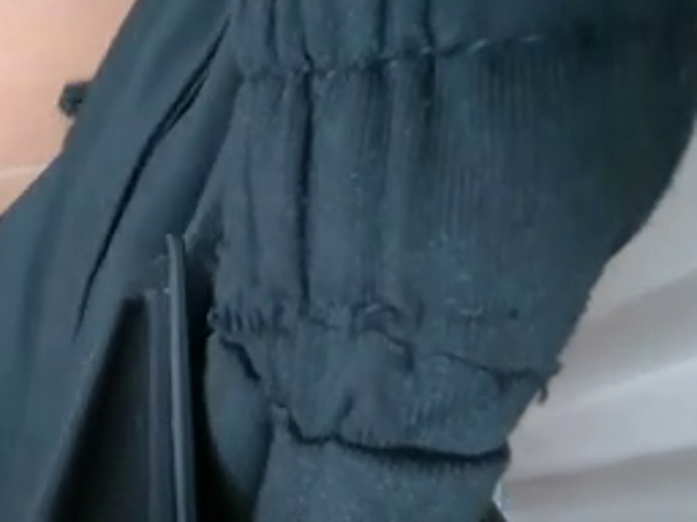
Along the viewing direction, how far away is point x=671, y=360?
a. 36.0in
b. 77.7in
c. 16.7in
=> a
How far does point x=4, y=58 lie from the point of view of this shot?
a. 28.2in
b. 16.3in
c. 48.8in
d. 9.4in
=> c
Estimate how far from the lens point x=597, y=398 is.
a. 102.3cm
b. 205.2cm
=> a
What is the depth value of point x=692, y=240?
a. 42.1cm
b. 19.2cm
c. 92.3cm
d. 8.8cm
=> c
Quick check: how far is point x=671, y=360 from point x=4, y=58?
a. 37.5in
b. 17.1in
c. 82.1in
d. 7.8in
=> a
